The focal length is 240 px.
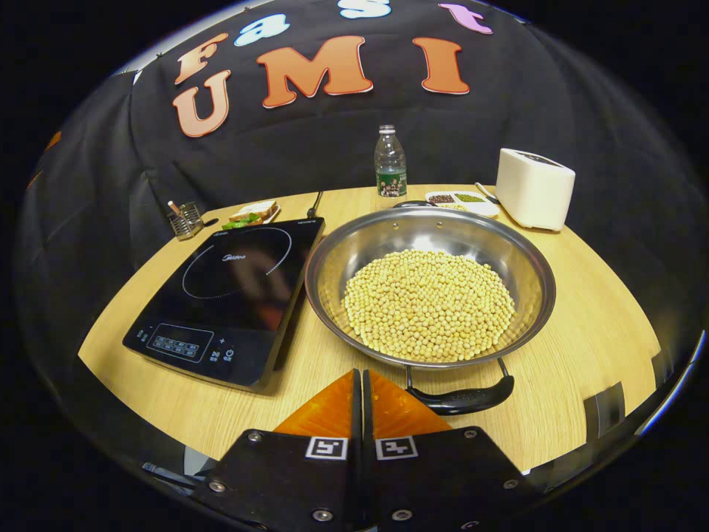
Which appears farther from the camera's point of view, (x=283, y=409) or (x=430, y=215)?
(x=430, y=215)

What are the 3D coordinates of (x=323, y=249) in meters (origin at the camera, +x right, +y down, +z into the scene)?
(-0.033, -0.020, 0.254)

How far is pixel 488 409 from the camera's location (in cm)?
13.5

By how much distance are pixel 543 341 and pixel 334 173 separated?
29.29 inches

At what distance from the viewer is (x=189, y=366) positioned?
15.5cm

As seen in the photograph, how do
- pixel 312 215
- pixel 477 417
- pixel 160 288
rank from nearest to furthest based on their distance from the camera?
pixel 477 417 < pixel 160 288 < pixel 312 215

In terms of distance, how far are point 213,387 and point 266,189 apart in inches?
30.12

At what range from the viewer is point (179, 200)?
80.7 cm

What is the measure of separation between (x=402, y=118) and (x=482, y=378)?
757 millimetres

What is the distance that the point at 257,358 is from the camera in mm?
166

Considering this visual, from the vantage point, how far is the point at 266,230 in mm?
378

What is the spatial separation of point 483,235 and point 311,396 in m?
0.29

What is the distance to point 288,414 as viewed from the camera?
15.9 centimetres

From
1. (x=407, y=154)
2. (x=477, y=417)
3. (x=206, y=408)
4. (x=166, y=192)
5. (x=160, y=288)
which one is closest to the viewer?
(x=477, y=417)

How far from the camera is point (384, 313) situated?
233mm

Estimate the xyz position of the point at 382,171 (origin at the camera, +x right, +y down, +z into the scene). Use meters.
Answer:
(0.050, -0.199, 0.402)

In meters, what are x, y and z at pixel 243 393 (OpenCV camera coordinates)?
(-0.107, 0.137, 0.176)

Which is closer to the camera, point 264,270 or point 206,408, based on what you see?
point 206,408

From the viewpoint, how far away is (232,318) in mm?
208

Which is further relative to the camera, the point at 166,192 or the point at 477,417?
the point at 166,192

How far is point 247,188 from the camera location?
2.531 ft

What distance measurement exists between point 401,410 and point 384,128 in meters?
0.45

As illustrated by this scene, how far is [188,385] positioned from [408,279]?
0.954 ft
